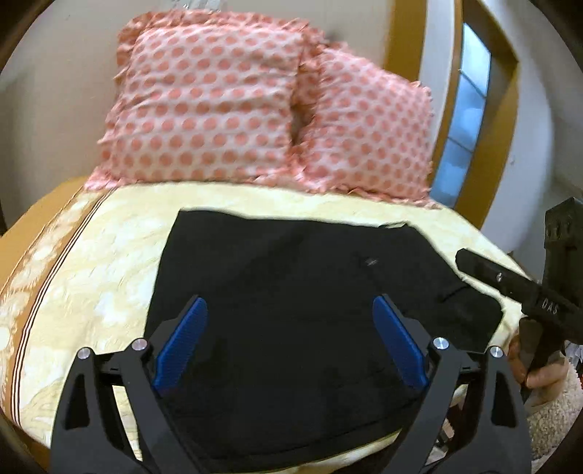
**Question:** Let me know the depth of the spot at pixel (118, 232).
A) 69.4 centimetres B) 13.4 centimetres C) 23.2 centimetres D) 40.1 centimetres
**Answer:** C) 23.2 centimetres

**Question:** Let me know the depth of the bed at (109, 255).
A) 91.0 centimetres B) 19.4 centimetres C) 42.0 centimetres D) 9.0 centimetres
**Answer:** B) 19.4 centimetres

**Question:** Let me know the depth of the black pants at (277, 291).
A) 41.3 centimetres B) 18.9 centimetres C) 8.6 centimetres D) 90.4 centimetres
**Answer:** B) 18.9 centimetres

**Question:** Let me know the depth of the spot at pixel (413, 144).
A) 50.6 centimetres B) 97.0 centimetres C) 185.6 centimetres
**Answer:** A) 50.6 centimetres

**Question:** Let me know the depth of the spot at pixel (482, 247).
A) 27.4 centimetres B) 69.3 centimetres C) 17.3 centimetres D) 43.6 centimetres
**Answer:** D) 43.6 centimetres

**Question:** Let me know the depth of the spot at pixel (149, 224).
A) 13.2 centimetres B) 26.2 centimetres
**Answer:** B) 26.2 centimetres

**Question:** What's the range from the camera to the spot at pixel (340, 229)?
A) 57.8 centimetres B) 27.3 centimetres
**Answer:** B) 27.3 centimetres

